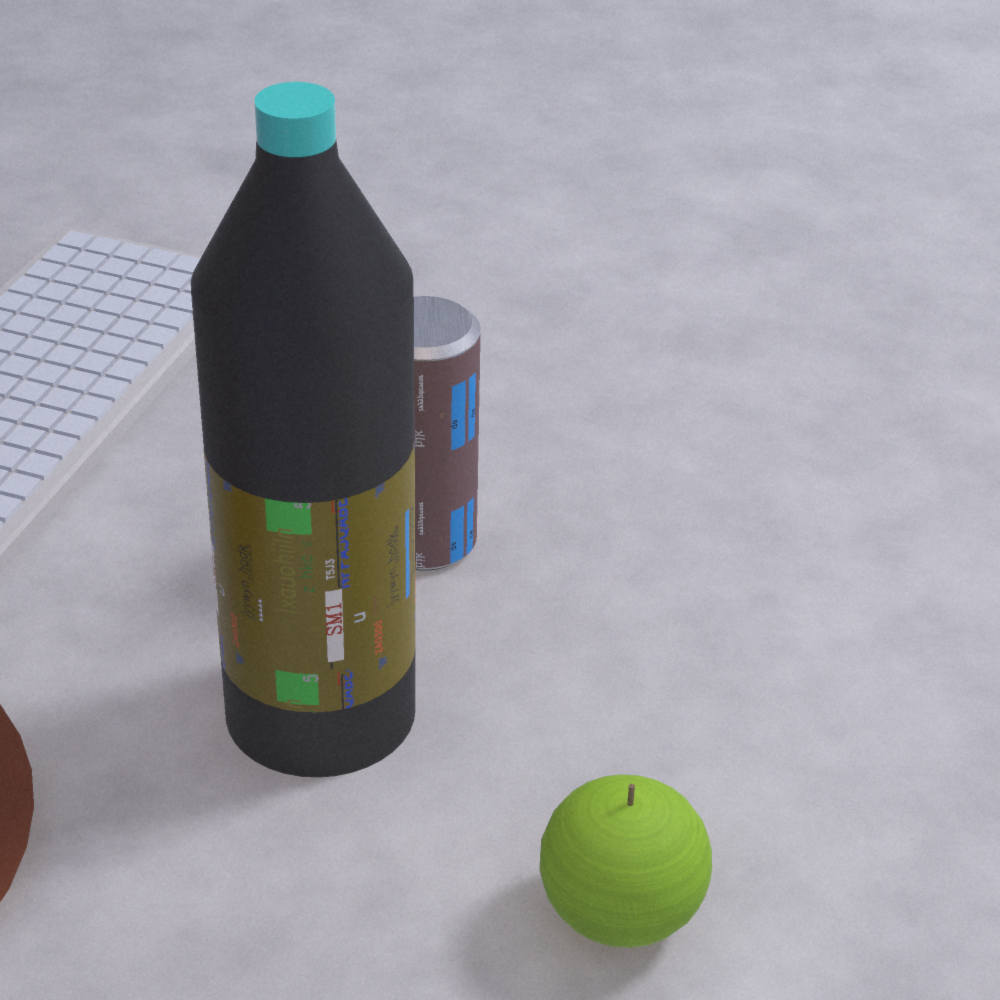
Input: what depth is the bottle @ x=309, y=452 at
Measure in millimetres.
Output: 823
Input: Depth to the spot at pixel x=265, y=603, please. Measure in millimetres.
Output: 875
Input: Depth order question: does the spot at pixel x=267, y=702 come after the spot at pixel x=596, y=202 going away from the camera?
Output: Nope
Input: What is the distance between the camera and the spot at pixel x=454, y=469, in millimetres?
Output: 1011
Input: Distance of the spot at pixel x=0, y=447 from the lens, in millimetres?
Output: 1095
